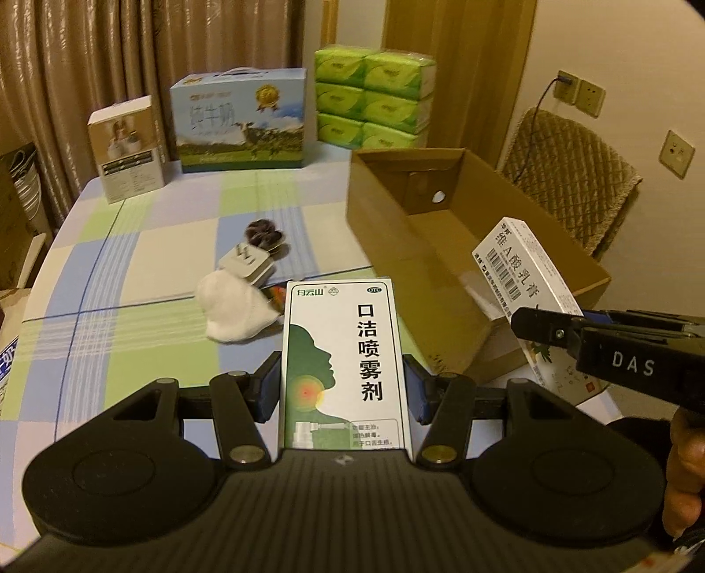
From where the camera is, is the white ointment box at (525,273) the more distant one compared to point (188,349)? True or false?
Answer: False.
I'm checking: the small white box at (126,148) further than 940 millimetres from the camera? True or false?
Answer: False.
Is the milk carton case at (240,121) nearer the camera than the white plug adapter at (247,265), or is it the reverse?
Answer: Comparing the milk carton case at (240,121) and the white plug adapter at (247,265), the smaller distance from the camera belongs to the white plug adapter.
